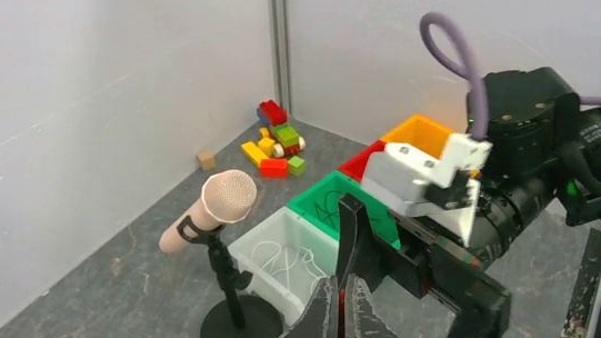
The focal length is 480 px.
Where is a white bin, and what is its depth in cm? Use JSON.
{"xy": [270, 254], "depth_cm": 73.9}
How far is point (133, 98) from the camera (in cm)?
74.2
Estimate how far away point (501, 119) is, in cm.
29.7
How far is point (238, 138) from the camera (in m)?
1.007
